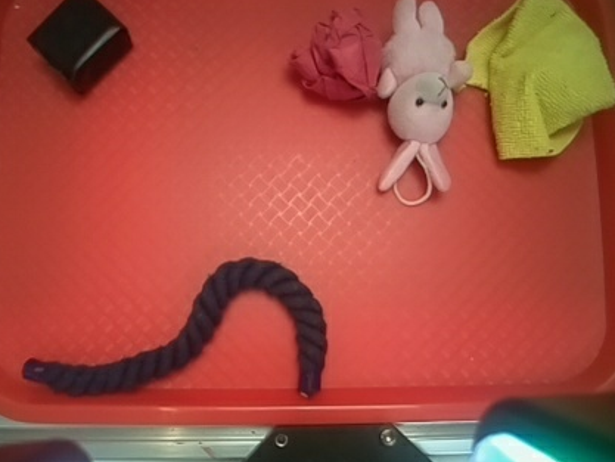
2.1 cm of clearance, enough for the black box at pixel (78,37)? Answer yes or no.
no
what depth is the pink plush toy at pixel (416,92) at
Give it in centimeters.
approx. 26 cm
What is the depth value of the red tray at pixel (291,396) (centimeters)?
approx. 27 cm
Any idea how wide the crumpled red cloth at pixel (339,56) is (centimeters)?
approx. 5 cm
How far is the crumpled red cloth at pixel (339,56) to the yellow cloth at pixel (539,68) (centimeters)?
approx. 11 cm
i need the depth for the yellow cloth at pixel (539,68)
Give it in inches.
approx. 10 in
